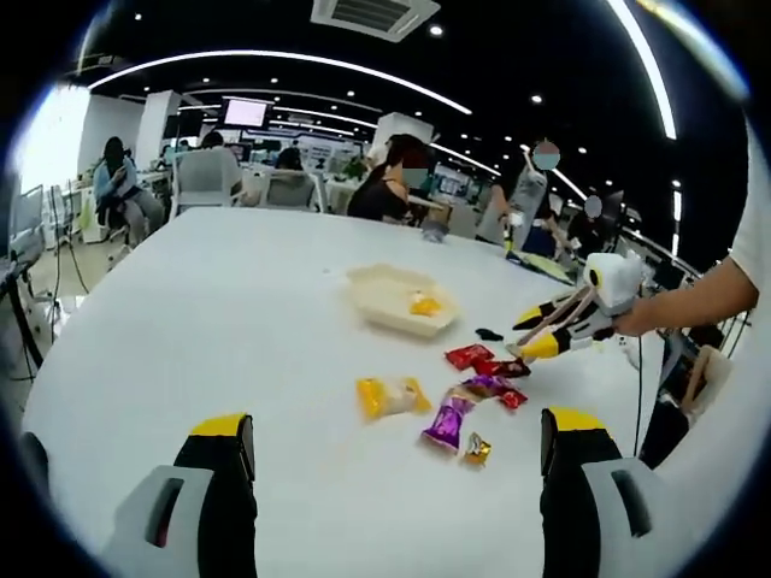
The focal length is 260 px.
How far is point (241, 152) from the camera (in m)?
2.021
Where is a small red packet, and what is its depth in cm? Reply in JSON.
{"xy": [466, 355], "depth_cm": 34.4}
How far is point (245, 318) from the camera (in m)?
0.308
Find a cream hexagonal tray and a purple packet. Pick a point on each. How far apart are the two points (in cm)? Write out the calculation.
Cream hexagonal tray: at (383, 289), depth: about 47.9 cm
Purple packet: at (442, 432), depth: about 21.6 cm
Gap in the image plane: about 15.7 cm
Depth gap = 47.9 - 21.6 = 26.3 cm
Straight-line distance = sqrt(gap in the image plane^2 + depth gap^2) = sqrt(15.7^2 + 26.3^2) = 30.6 cm
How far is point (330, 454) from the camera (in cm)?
18.3
